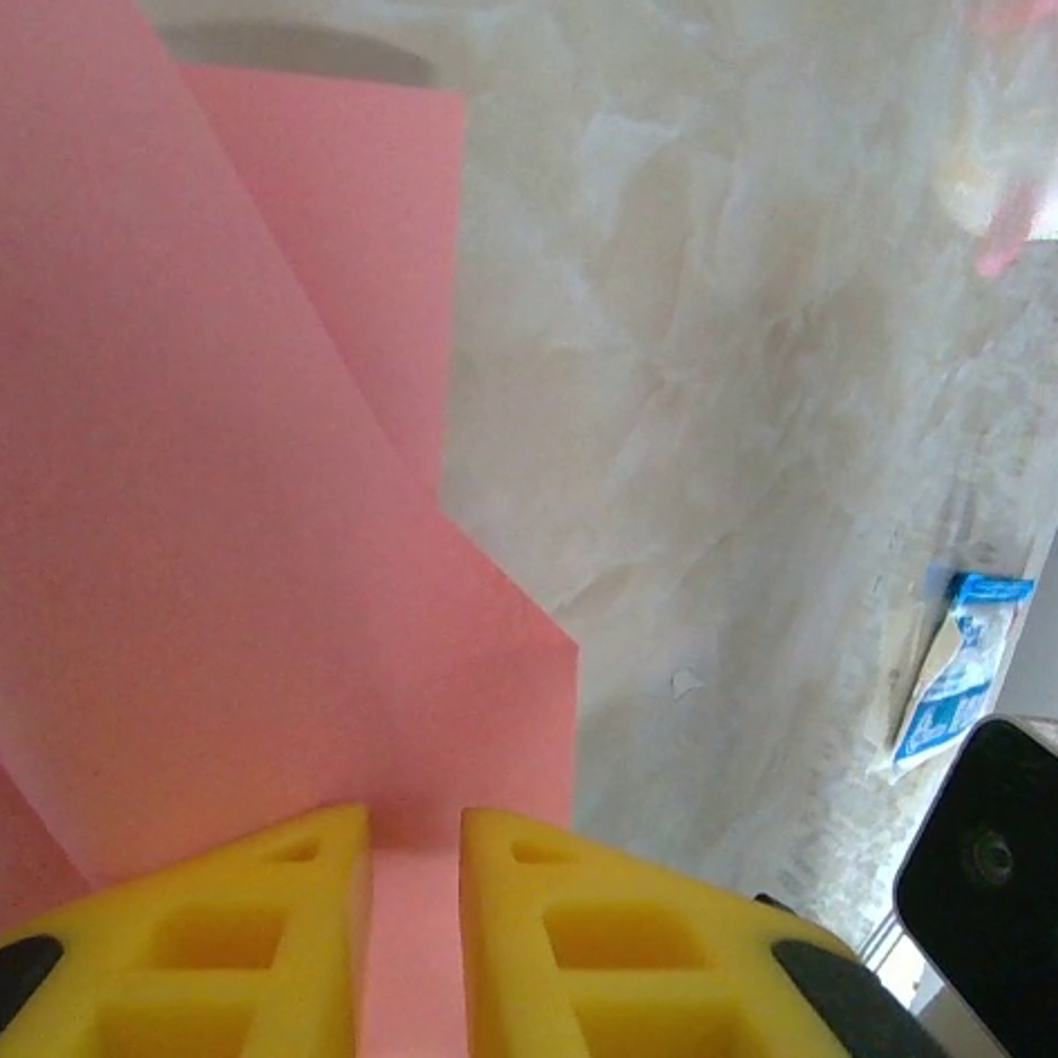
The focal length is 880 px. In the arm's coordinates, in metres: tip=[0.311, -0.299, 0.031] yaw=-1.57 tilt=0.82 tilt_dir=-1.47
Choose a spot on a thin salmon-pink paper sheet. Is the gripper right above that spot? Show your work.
Thin salmon-pink paper sheet: at (77, 318)
Spot straight below the gripper: (385, 829)
Offset right in the picture: about -0.024 m
Offset up in the picture: about 0.056 m
Picture right, in the arm's axes = (cos(yaw), sin(yaw)) = (cos(-1.57), sin(-1.57)) = (0.001, -1.000)
Picture up, in the arm's axes = (-sin(yaw), cos(yaw)) = (1.000, 0.001)
Move = offset right * picture right + offset up * picture up = -0.024 * (0.001, -1.000) + 0.056 * (1.000, 0.001) = (0.056, 0.024) m
Target = tip + move = (0.311, -0.299) + (0.056, 0.024) = (0.367, -0.275) m
Length of the move = sqrt(0.056^2 + 0.024^2) = 0.061 m
Lined up (within 0.02 m)? 0.061 >= 0.02, so no
